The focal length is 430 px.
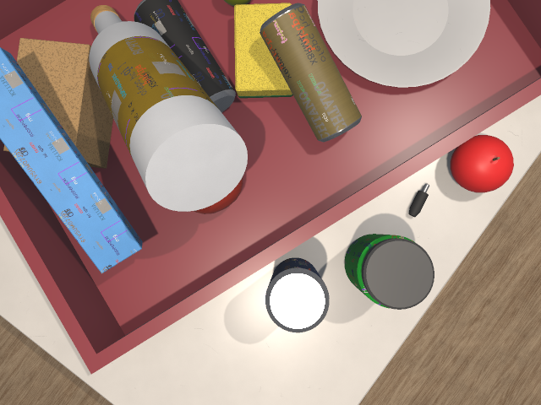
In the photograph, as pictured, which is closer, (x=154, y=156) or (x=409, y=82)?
(x=154, y=156)

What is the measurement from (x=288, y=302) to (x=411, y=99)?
0.28 meters

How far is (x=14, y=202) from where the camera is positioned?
43.5cm

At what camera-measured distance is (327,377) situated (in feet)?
1.56

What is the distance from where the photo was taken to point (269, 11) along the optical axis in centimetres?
47.1

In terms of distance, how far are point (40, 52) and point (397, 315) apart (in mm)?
463

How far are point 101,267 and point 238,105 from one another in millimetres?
230

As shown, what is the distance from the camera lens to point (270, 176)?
0.49m

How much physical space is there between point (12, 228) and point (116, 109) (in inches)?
7.33

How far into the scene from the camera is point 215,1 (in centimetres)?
50.4

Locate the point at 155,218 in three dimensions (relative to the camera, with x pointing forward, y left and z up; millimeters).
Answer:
(492, 130, -19)

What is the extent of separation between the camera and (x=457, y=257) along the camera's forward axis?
0.48 metres

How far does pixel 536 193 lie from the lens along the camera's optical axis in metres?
1.15

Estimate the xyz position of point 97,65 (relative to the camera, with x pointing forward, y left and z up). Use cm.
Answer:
(38.0, 15.1, 12.0)

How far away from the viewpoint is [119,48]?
364mm

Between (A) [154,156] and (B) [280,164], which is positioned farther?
(B) [280,164]
